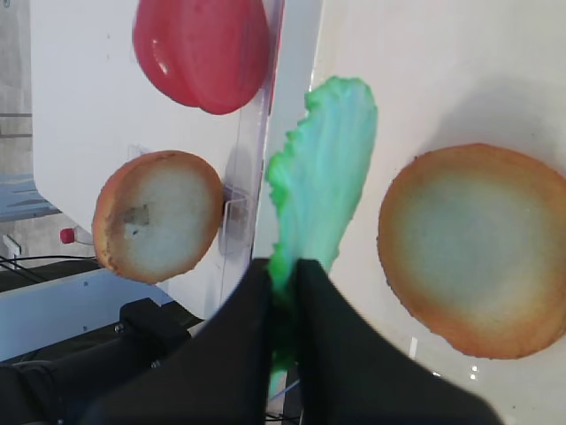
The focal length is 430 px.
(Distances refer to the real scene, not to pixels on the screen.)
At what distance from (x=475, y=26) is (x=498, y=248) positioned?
10.2 cm

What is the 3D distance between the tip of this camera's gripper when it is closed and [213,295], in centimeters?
25.7

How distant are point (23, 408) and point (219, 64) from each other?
0.322 meters

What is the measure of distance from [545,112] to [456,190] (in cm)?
4.8

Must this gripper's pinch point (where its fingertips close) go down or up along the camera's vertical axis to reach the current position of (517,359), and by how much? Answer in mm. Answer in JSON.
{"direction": "down", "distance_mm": 50}

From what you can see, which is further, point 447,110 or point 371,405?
point 447,110

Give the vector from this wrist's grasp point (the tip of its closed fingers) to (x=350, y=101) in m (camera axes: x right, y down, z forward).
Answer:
(0.023, -0.059, 0.027)

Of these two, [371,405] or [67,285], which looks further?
[67,285]

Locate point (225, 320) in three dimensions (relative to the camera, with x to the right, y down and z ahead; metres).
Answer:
(-0.012, 0.024, 0.085)

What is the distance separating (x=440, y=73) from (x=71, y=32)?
0.432m

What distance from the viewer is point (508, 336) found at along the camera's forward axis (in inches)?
7.46

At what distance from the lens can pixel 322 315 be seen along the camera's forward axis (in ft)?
0.284

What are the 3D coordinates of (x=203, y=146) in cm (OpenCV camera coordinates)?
(-6.6, -4.2, 34.7)

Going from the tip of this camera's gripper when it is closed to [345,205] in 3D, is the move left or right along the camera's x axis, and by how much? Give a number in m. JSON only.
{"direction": "right", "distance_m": 0.021}

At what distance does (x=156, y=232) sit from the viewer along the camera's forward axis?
0.288m

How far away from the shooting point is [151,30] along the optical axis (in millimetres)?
230

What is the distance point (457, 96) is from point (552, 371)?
13.2 cm

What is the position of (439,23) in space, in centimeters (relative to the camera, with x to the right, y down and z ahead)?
(7.4, -8.5, 21.1)

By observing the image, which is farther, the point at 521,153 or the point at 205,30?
the point at 205,30

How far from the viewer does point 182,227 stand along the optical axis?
301 mm

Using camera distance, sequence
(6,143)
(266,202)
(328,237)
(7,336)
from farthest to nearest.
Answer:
(6,143) > (7,336) > (266,202) > (328,237)

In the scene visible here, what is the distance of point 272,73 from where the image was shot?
258mm

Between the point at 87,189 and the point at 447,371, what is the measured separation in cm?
43.0

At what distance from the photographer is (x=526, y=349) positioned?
0.186 metres

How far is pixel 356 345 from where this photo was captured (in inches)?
2.96

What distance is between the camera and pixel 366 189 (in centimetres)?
24.8

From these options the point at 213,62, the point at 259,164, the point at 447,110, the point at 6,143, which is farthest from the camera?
the point at 6,143
